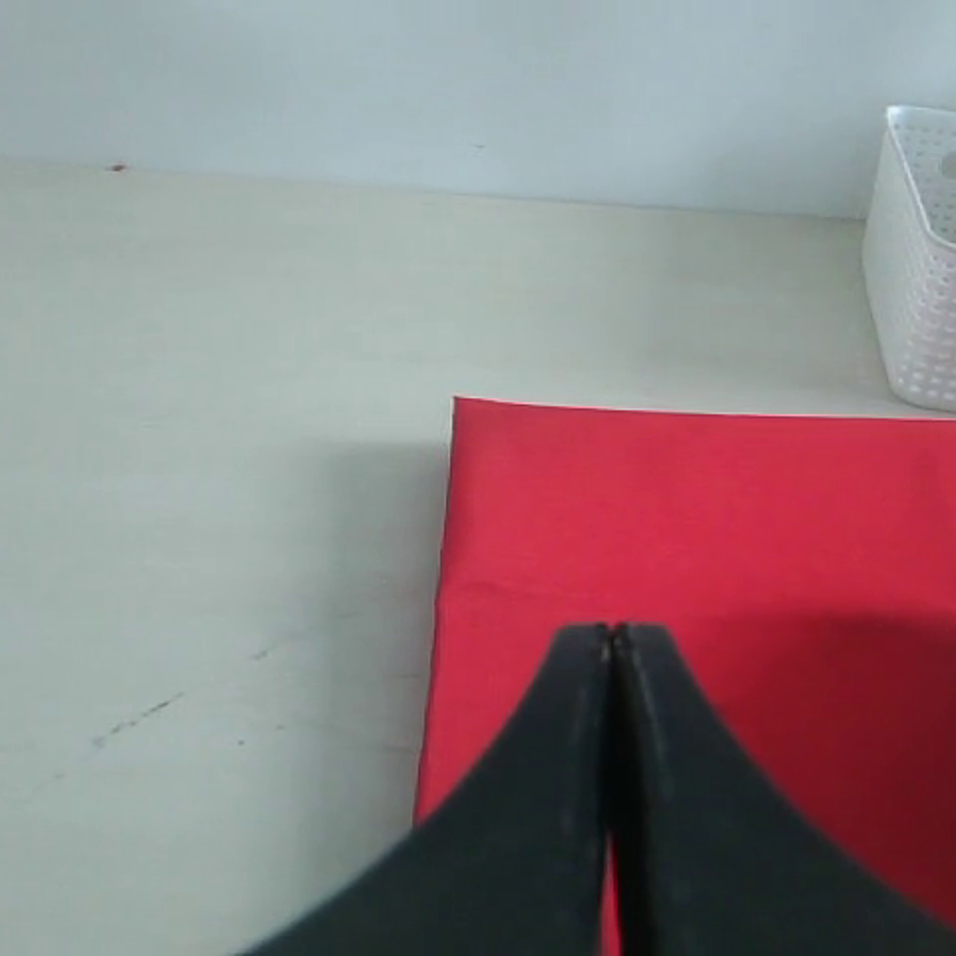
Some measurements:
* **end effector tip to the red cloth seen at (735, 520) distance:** 26.6 cm
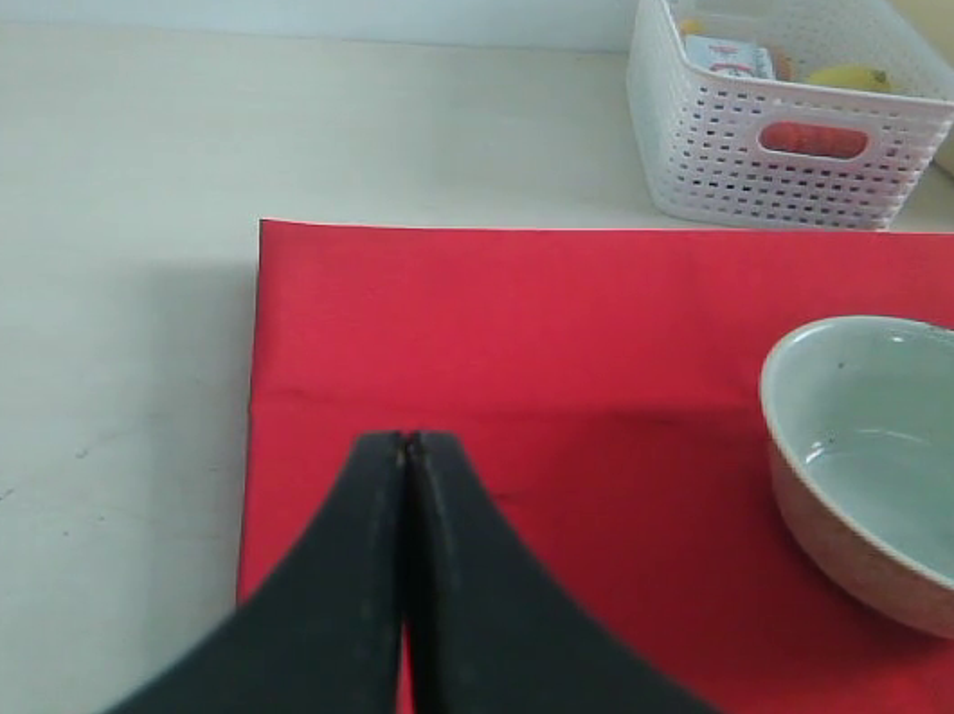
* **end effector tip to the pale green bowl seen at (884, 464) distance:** 29.1 cm
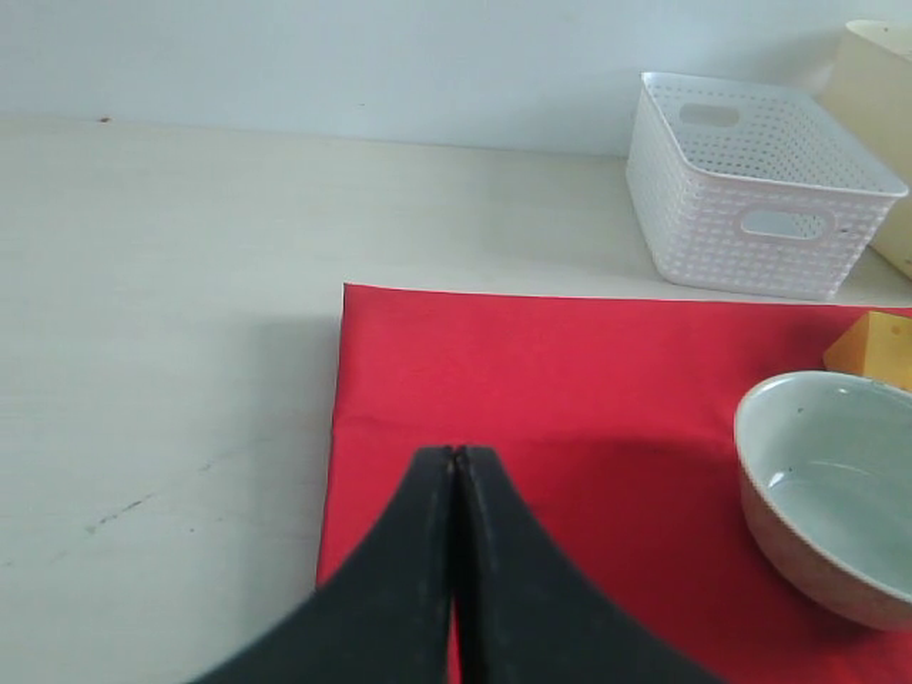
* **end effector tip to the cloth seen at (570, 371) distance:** 27.2 cm
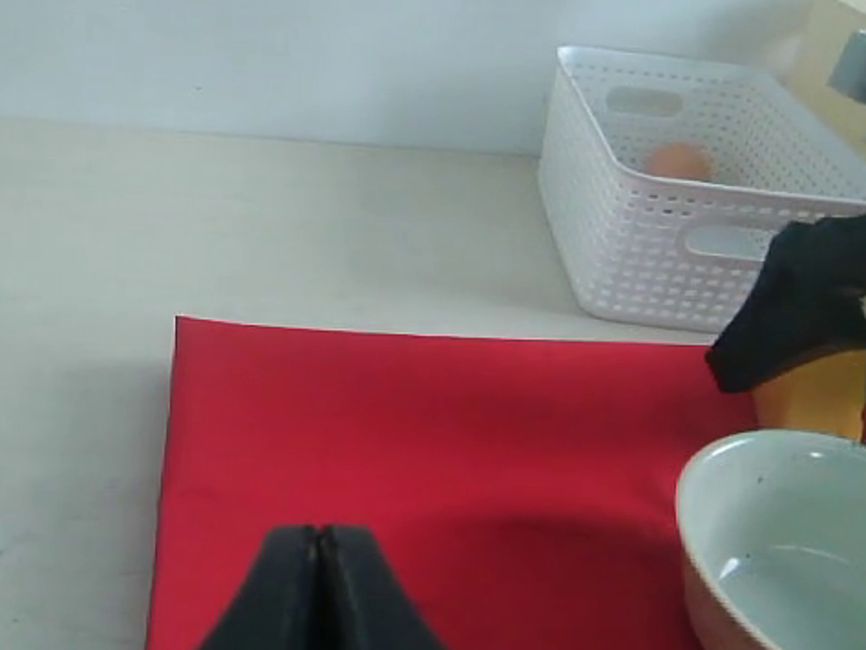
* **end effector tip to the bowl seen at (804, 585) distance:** 27.6 cm
